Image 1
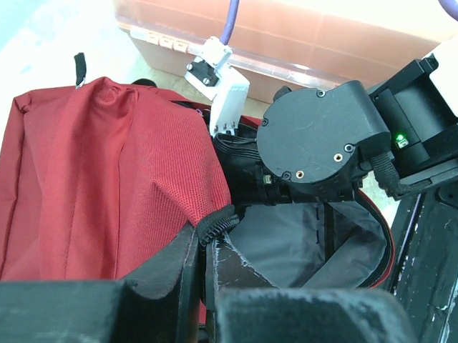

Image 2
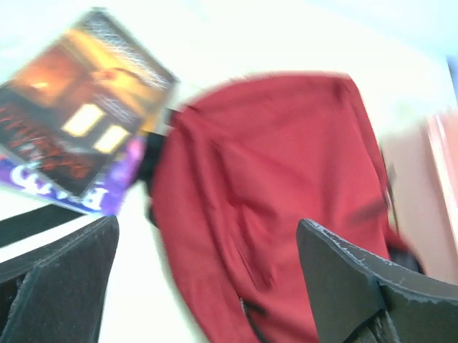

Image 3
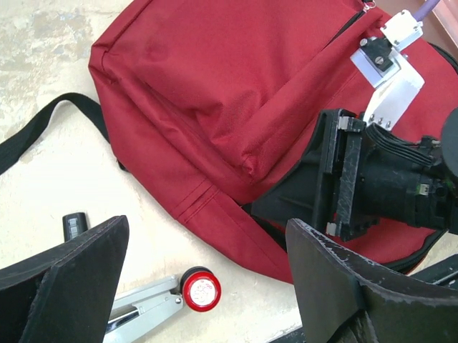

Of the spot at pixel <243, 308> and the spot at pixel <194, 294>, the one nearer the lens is the spot at pixel <194, 294>.
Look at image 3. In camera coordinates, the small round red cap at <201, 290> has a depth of 0.279 m.
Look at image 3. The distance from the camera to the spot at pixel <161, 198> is 0.343 m.
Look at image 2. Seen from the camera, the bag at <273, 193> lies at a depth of 0.358 m.
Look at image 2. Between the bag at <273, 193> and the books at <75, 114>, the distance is 0.234 m.
